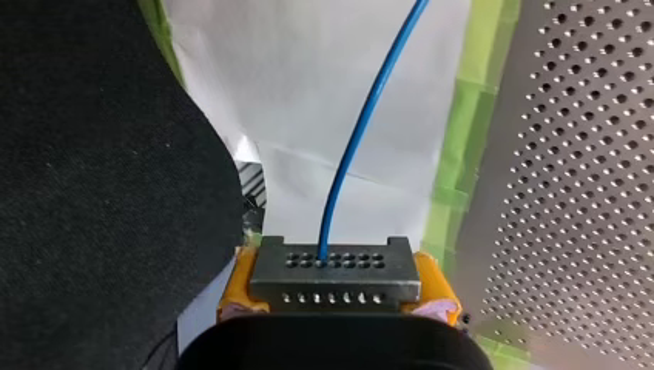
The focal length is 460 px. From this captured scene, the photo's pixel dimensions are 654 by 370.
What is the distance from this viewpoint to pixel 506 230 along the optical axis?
0.525m

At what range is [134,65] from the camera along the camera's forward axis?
588 mm

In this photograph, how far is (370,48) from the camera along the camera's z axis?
1.594 feet

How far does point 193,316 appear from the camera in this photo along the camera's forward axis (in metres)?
0.949

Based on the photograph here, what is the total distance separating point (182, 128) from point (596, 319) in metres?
0.564

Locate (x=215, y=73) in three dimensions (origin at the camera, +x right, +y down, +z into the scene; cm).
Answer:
(-15.1, -16.6, 61.8)

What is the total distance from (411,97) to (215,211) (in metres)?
0.335

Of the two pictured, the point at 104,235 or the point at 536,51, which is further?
the point at 104,235

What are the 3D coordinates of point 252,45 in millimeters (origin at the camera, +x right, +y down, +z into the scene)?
(-92, -184, 560)

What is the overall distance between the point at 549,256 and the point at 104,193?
50.6cm

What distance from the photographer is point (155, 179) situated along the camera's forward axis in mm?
585

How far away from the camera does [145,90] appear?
1.964 feet

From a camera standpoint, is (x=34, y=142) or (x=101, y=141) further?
(x=101, y=141)

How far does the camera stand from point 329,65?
0.525 metres

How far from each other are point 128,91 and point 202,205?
0.574 ft

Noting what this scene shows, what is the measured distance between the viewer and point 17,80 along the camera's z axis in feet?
1.564
